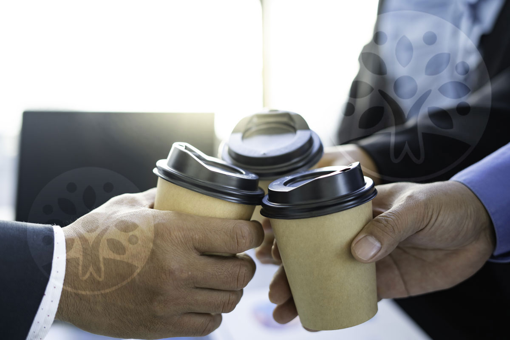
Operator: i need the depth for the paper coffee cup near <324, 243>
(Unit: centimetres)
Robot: ~37.5 cm
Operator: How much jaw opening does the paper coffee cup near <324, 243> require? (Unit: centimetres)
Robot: ~7.9 cm
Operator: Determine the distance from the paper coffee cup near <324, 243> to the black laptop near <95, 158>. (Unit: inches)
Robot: ~17.5 in
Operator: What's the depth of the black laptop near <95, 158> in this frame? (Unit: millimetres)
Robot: ~700 mm
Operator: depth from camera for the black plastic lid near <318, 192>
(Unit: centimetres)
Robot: ~36.1 cm
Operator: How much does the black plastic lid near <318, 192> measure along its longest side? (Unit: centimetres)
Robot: ~8.8 cm
